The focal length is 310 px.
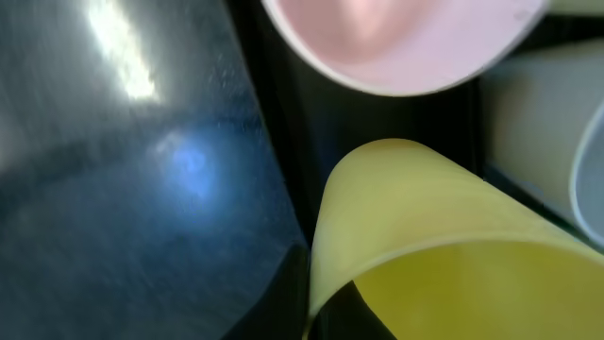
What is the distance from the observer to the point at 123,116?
0.153m

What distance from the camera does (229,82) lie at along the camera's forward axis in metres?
0.154

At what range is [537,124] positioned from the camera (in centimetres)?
11.4

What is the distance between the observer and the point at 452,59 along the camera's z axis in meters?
0.098

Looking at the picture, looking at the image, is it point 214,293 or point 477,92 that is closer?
point 477,92

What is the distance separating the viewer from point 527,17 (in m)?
0.082

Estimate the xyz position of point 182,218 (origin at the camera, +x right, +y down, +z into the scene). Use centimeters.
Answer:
(-6.4, 2.7, 17.4)

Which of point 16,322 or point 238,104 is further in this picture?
point 16,322

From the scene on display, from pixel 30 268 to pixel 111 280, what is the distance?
0.043m

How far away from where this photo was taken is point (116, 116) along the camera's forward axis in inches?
6.02

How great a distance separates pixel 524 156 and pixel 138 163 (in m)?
0.179

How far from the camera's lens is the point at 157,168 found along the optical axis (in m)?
0.163

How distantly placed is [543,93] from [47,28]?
8.28 inches

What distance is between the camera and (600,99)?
0.093m

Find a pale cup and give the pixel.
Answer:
(406,38)

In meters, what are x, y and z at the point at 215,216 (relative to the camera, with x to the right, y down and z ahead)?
(-0.046, 0.026, 0.176)

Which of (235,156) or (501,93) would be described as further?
(235,156)
